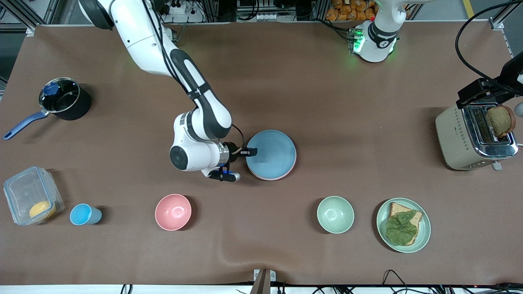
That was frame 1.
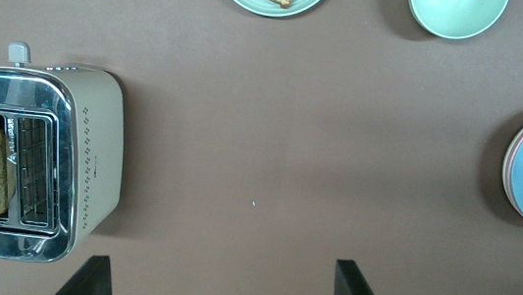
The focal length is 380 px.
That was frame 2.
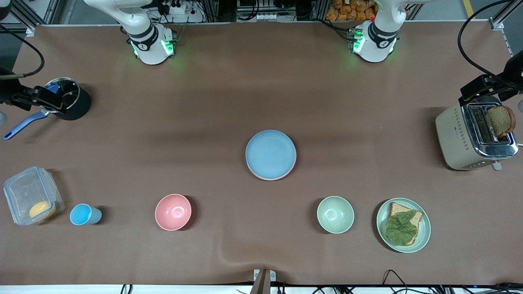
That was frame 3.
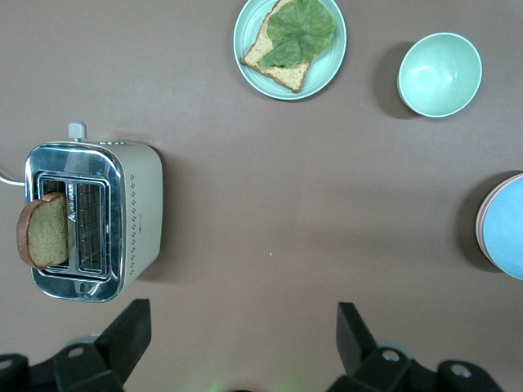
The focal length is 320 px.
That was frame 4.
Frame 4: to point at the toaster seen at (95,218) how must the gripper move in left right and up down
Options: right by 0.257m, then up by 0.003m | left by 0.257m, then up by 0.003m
left by 0.257m, then up by 0.003m
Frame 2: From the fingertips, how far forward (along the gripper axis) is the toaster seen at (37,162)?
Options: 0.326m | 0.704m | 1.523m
0.326m
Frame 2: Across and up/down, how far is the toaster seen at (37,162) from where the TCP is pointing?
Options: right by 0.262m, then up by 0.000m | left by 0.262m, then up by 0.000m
left by 0.262m, then up by 0.000m
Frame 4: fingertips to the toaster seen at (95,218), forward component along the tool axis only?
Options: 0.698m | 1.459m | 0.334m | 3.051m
0.334m
